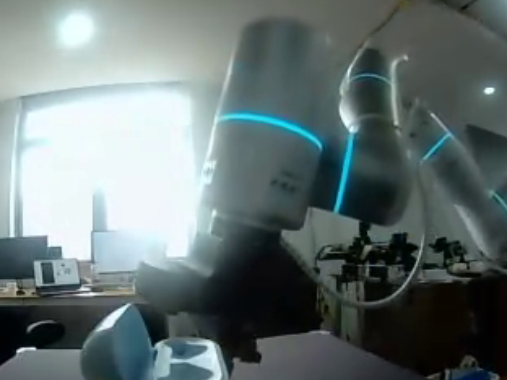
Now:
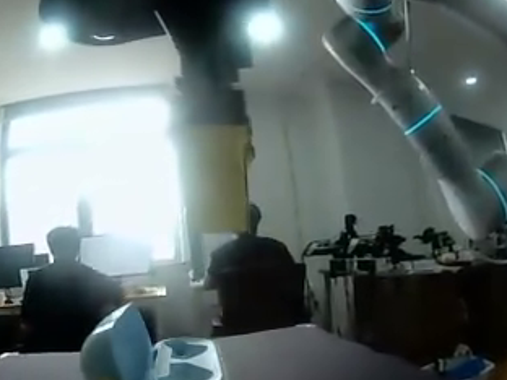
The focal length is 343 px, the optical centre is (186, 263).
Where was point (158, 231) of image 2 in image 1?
[173, 228]
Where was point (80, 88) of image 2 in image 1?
[99, 83]
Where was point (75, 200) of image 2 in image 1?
[91, 194]
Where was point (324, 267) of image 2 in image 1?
[336, 271]
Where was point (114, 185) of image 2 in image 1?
[130, 181]
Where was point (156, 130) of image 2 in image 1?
[175, 127]
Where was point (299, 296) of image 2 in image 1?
[310, 300]
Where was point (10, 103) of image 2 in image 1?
[28, 94]
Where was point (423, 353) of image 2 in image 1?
[429, 362]
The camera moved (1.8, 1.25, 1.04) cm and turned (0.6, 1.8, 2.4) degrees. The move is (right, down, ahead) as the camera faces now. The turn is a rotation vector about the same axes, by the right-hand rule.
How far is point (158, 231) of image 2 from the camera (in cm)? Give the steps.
Same point in image 1: (173, 228)
Lens distortion: small
With the camera's turn undone = (173, 228) rotated by (-0.6, -1.8, -2.4) degrees = (161, 232)
Shift in x = 161 − 158 = 3 px, too small to triangulate
Depth by eye ≈ 268.0 cm
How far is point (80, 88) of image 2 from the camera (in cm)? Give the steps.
Same point in image 1: (99, 83)
Lens distortion: too large to triangulate
Depth by eye ≈ 258.2 cm
